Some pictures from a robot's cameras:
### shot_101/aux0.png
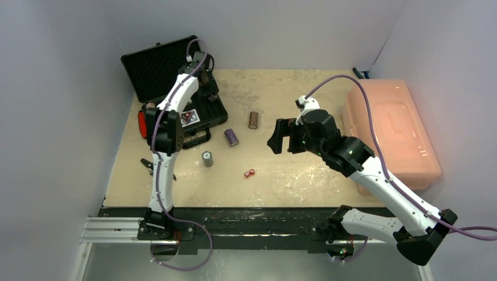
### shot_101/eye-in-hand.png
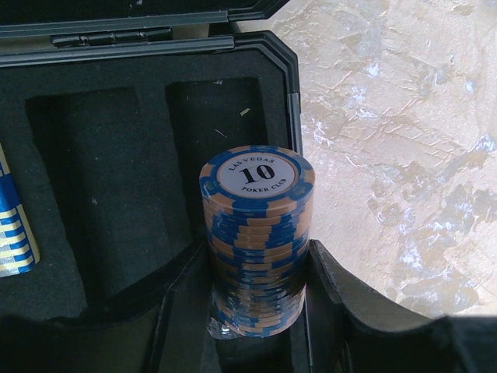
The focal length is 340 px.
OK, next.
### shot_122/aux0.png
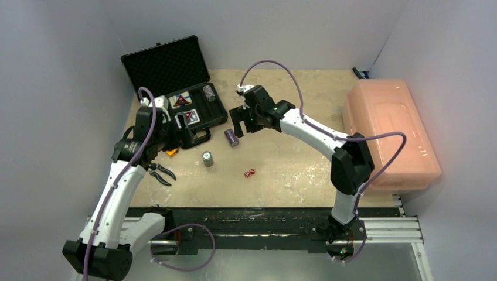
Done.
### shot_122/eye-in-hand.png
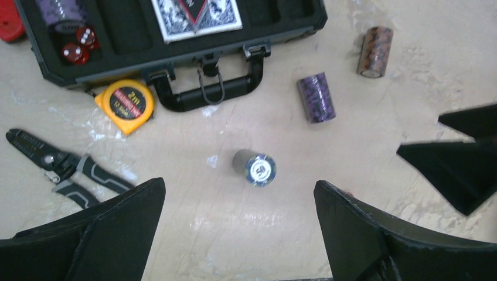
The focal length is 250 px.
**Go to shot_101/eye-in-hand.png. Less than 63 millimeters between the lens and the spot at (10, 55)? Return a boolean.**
False

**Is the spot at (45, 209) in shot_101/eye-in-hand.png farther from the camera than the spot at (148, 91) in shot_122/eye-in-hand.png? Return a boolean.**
False

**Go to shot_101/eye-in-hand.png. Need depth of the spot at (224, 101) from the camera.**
167 millimeters.

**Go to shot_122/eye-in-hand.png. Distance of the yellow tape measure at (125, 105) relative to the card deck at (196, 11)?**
136 millimeters.

